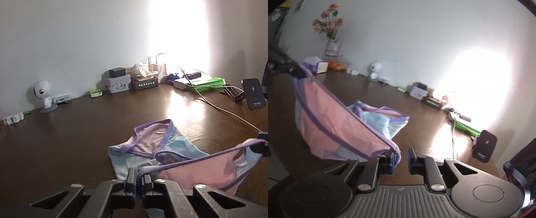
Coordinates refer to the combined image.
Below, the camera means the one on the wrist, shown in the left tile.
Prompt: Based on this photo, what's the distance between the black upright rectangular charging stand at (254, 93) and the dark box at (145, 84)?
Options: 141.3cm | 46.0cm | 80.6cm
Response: 46.0cm

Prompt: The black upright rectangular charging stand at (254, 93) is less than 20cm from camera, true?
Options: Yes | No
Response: No

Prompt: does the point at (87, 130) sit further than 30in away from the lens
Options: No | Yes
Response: No

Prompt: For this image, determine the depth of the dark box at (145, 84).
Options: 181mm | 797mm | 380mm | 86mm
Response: 797mm

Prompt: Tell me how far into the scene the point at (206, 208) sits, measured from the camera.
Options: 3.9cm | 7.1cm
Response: 7.1cm

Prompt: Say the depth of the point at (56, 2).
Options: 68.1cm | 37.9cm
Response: 68.1cm

